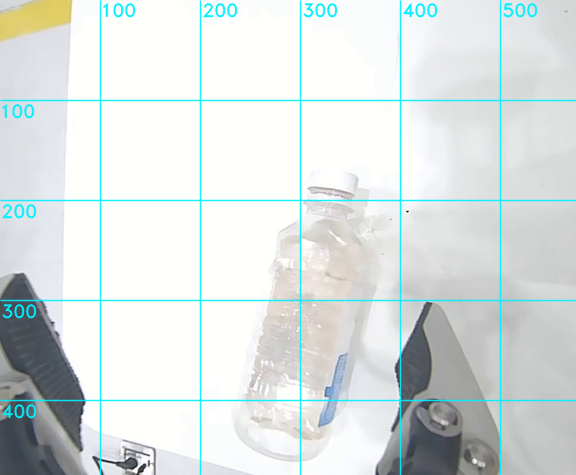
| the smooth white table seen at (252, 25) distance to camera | 302 mm |
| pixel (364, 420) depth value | 267 mm |
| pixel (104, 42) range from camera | 331 mm |
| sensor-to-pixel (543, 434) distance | 244 mm |
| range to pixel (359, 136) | 281 mm |
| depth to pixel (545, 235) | 253 mm |
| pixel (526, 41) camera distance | 262 mm |
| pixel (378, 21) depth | 282 mm |
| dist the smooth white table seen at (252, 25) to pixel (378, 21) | 90 mm |
